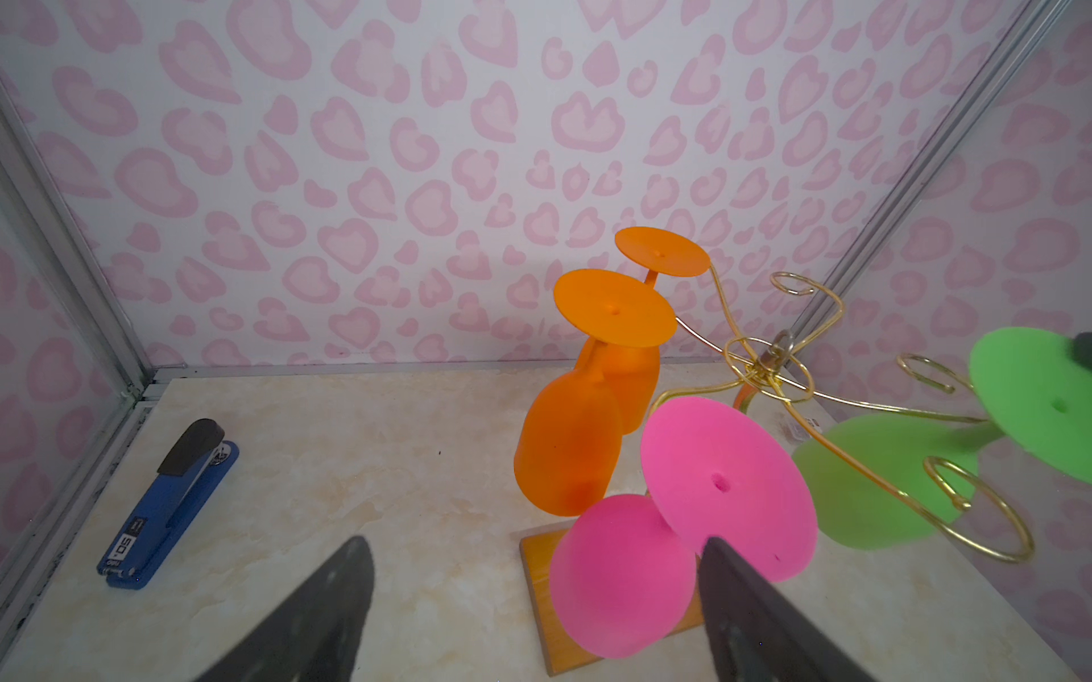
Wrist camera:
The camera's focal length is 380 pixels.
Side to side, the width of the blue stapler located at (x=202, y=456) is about 5.1 cm.
